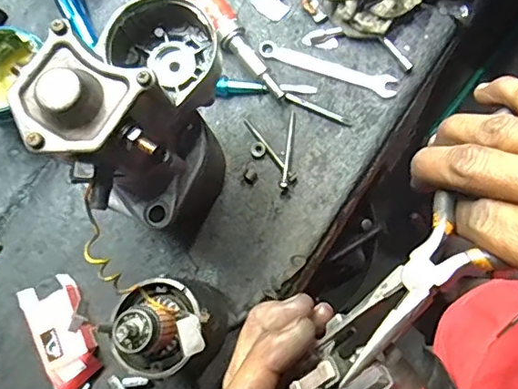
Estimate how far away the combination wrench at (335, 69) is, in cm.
57.2
